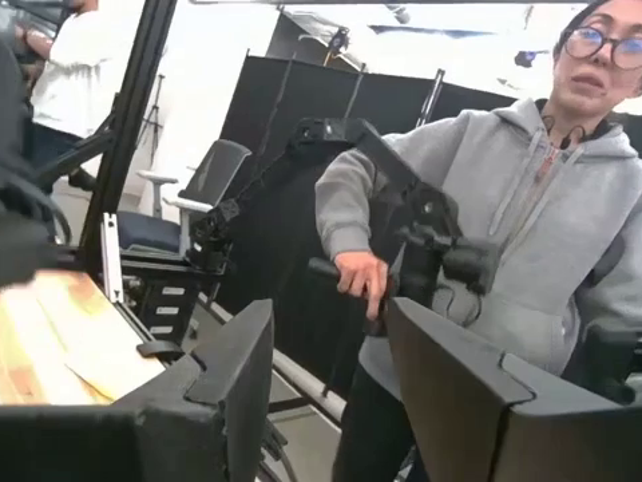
> How far is the spot at (494,234) from the spot at (579,103)?
A: 2 centimeters B: 5 centimeters C: 24 centimeters D: 11 centimeters
C
> Let me check the distance from the spot at (591,221) to the spot at (302,342).
A: 467 centimeters B: 189 centimeters C: 120 centimeters D: 297 centimeters
B
> Distance of the spot at (284,399) from the lens?
A: 223 centimeters B: 123 centimeters C: 68 centimeters D: 403 centimeters
A
> From where this photo was taken, how far away is the spot at (154,371)?
A: 137 centimeters B: 51 centimeters C: 84 centimeters
B
> Given the spot at (302,342) and the spot at (579,103), return the one farther from the camera.
A: the spot at (579,103) B: the spot at (302,342)
B
> From this vantage point, how far off is the spot at (591,221)?
A: 192 centimeters B: 67 centimeters C: 113 centimeters
B
